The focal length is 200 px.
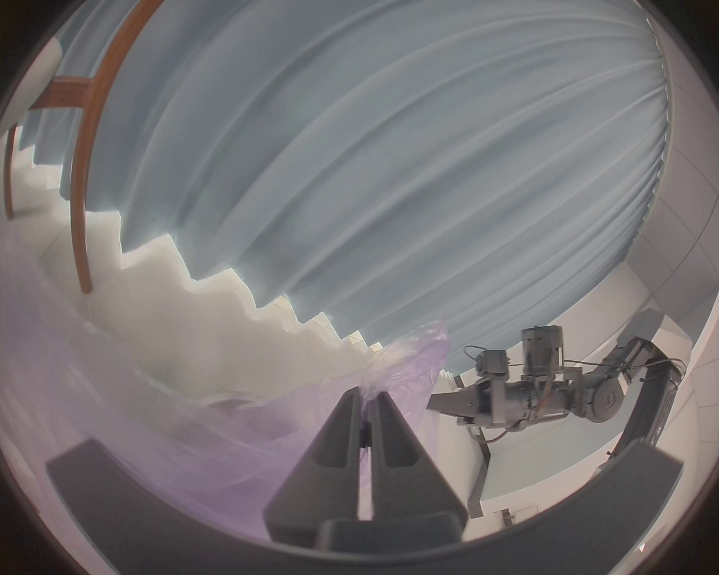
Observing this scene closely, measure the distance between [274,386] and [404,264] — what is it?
0.551 m

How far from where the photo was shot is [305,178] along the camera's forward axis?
39.6 cm

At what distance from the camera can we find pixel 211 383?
0.354 m

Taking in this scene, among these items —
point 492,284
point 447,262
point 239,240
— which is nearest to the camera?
point 239,240

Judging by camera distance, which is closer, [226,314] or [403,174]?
[403,174]

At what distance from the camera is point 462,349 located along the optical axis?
1374 millimetres

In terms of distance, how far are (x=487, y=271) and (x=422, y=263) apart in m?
0.327

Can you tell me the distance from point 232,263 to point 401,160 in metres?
0.510

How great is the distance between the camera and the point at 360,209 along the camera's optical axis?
1.327 feet

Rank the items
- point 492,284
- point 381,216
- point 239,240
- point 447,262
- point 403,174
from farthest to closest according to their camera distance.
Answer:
point 492,284, point 447,262, point 381,216, point 239,240, point 403,174

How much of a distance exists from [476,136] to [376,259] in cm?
38.1

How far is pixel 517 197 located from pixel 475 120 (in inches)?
14.40

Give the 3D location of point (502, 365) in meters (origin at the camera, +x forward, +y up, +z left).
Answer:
(0.184, -0.087, -0.159)

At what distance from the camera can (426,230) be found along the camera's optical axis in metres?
0.489

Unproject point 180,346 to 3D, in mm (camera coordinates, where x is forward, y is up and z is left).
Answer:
(337, -130, 394)

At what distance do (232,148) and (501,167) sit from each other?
624 millimetres

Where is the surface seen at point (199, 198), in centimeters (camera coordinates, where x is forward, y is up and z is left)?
(34.4, 19.7, 35.6)

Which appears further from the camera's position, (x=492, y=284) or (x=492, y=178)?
(x=492, y=284)

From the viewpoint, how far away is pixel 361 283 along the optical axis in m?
0.571

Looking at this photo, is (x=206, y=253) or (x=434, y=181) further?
(x=434, y=181)

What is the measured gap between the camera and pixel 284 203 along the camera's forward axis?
43.6cm

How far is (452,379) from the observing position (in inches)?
79.04

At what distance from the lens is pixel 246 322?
52.3 cm
